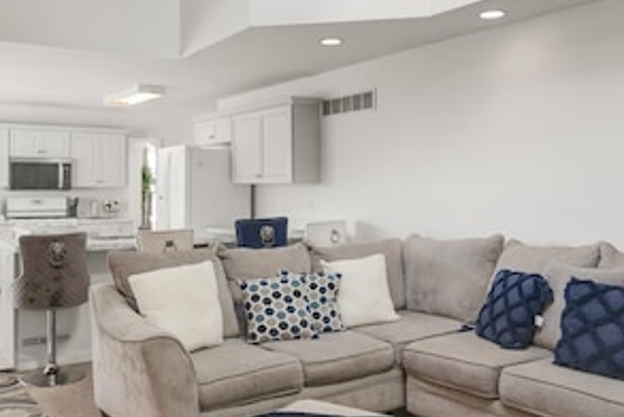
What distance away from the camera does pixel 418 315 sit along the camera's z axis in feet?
13.6

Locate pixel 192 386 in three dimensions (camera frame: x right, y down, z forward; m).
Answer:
(-0.52, 0.77, 2.92)

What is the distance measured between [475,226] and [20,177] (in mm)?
6468

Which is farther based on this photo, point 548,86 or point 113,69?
point 113,69

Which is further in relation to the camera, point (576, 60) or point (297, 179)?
point (297, 179)

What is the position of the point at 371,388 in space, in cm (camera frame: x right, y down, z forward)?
(31, 93, 351)

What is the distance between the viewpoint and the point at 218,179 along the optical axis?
6.88 meters

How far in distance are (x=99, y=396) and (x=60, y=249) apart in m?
1.12

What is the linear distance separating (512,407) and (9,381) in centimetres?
318

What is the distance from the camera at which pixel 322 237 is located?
563 centimetres

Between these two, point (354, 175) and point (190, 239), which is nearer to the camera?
point (190, 239)

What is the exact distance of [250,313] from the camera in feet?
11.9

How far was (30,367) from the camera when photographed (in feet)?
15.3

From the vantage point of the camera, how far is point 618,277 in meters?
3.22

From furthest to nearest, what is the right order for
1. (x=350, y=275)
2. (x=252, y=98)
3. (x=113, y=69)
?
(x=252, y=98) → (x=113, y=69) → (x=350, y=275)

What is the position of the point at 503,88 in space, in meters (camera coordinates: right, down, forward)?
(1.25, -0.80, 4.36)

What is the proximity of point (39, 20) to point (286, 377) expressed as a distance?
3308mm

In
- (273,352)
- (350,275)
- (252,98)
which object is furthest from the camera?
(252,98)

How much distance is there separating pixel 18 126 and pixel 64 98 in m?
1.88

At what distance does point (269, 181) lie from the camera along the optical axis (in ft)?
20.9

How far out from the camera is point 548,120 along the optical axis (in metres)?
4.08

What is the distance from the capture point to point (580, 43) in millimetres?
3869

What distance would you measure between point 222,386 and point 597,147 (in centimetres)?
246
